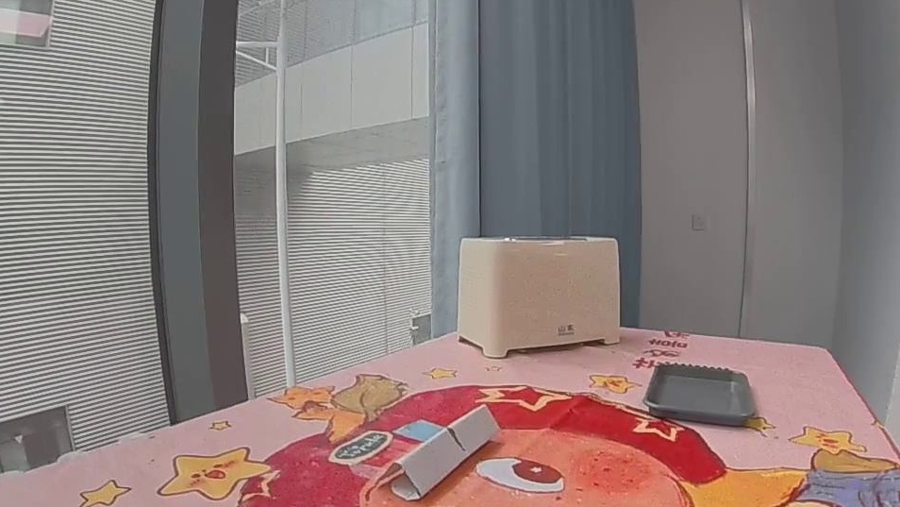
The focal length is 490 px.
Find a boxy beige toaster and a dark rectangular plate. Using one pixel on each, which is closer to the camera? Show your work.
Boxy beige toaster: pixel (534, 293), depth ≈ 67.6 cm
Dark rectangular plate: pixel (729, 403), depth ≈ 44.3 cm
Compare the depths: 44.3 < 67.6
Closer: dark rectangular plate
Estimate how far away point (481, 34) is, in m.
1.10
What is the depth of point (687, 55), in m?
2.39
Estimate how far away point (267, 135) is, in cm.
93.7
